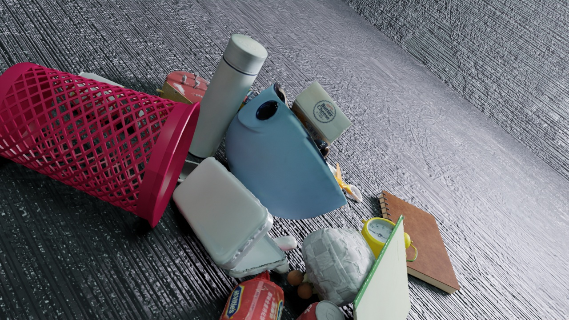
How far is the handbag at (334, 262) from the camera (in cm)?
60.4
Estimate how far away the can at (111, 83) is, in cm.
69.3
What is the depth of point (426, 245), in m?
0.88
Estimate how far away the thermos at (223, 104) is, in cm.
71.4
